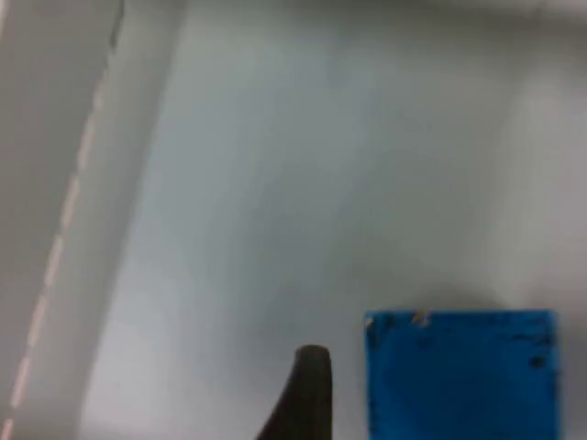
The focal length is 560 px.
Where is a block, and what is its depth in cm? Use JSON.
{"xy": [459, 376], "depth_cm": 15.9}
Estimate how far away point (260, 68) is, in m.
0.227
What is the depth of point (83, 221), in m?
0.235
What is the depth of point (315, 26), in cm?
22.8
